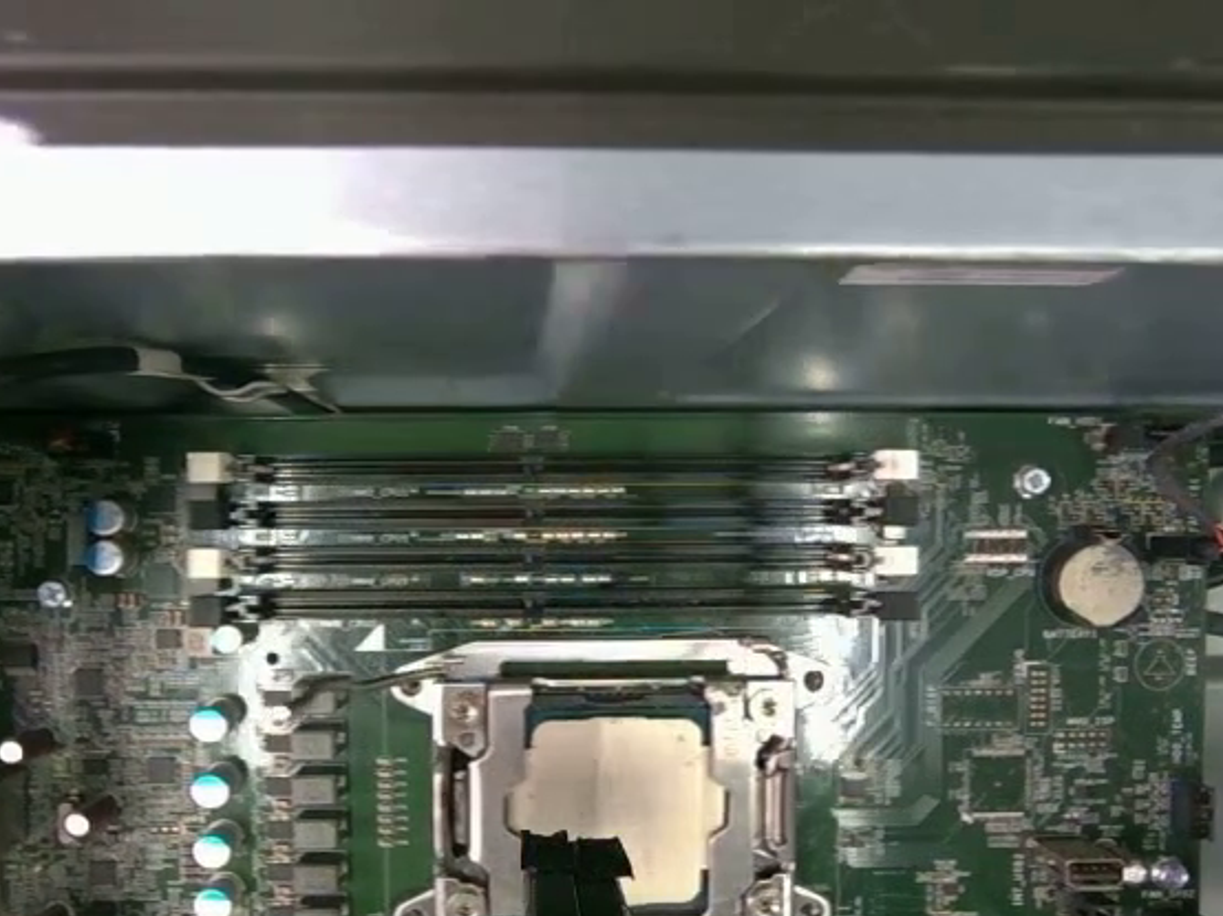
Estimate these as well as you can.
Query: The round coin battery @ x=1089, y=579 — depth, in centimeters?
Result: 20.3 centimeters.
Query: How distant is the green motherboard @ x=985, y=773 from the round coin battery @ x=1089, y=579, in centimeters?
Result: 5.2 centimeters.
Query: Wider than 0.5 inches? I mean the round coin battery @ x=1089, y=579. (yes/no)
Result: Yes.
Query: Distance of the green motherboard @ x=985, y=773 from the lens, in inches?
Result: 8.3 inches.
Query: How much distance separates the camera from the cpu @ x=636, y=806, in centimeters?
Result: 20.0 centimeters.
